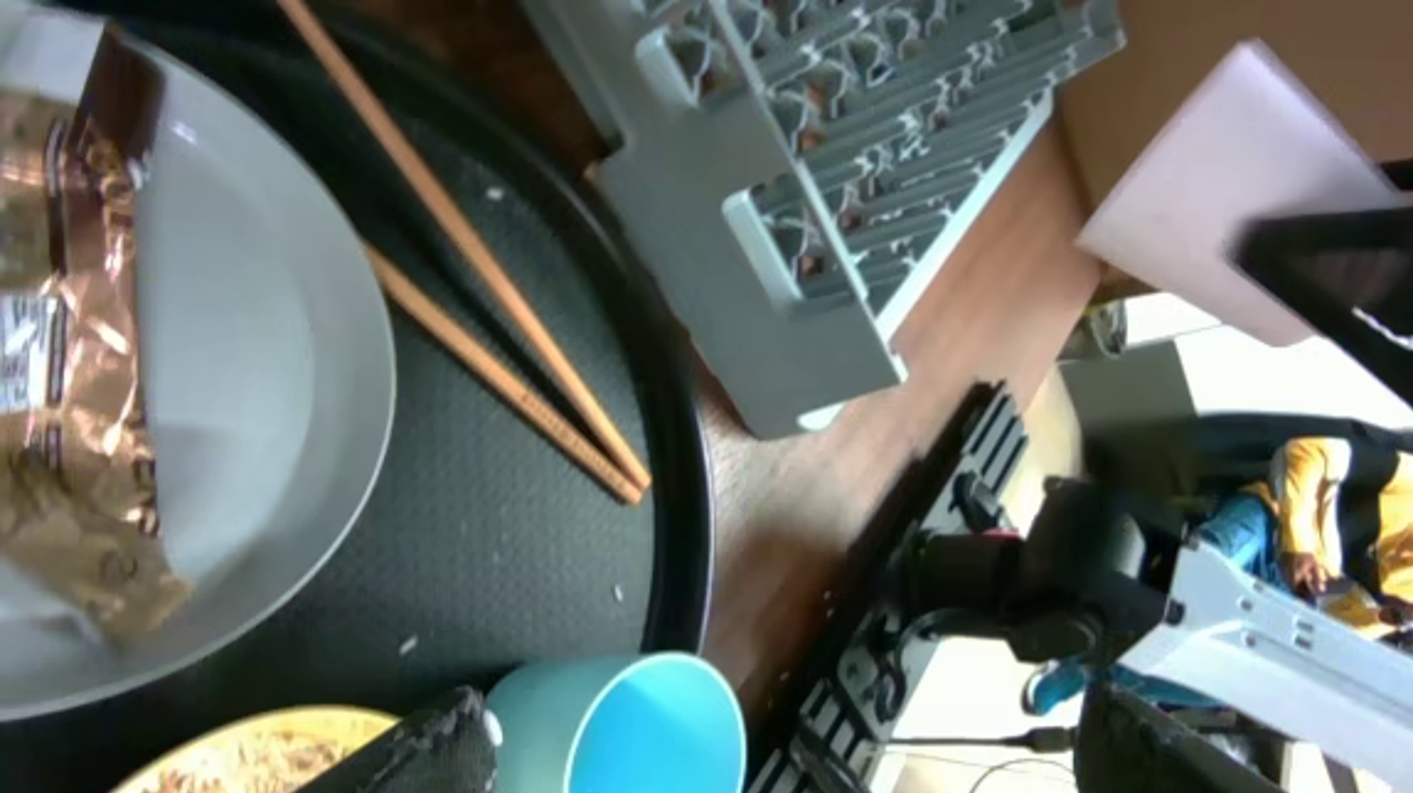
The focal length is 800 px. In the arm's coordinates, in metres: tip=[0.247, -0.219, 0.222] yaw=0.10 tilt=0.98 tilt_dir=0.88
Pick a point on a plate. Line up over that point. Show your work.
Plate: pixel (259, 299)
Where the gripper would land: (254, 627)
Offset right in the picture ~ -0.010 m
Offset up in the picture ~ 0.107 m
Picture right, in the arm's axes = (cos(yaw), sin(yaw)) = (cos(0.10), sin(0.10)) = (0.995, 0.100)
Picture up, in the arm's axes = (-sin(yaw), cos(yaw)) = (-0.100, 0.995)
Move = offset right * picture right + offset up * picture up = -0.010 * (0.995, 0.100) + 0.107 * (-0.100, 0.995) = (-0.021, 0.105) m
Goal = tip + move = (0.247, -0.219) + (-0.021, 0.105) = (0.226, -0.114) m
Distance to move = sqrt((-0.021)**2 + 0.105**2) = 0.107 m
Already lined up (within 0.02 m)? 0.107 >= 0.02, so no
